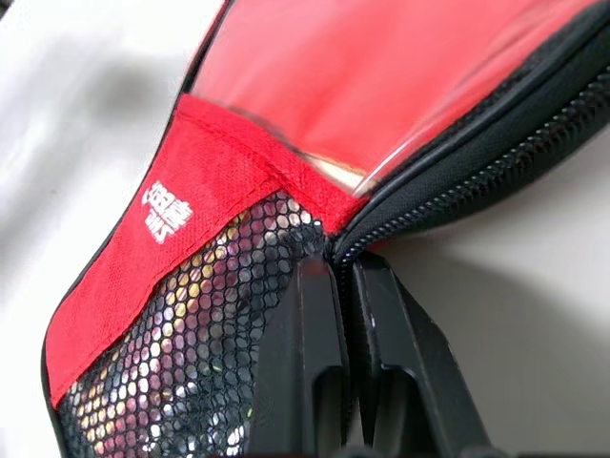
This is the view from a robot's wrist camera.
Operator: Is pixel (80, 389) farther from the camera than pixel (239, 206), or is it the other way around? Answer in a sentence.
Robot: Comparing pixel (80, 389) with pixel (239, 206), the object at greater depth is pixel (80, 389).
Operator: Could you work out the distance between pixel (279, 140) and pixel (300, 178)? Roughly is fine. Answer in a sentence.
Robot: The distance separating pixel (279, 140) and pixel (300, 178) is roughly 2 centimeters.
Operator: Which of these is closer to the viewer: pixel (279, 140) or pixel (317, 325)? Answer in a sentence.
Robot: In this photo, of pixel (279, 140) and pixel (317, 325), the one closer to the camera is pixel (317, 325).
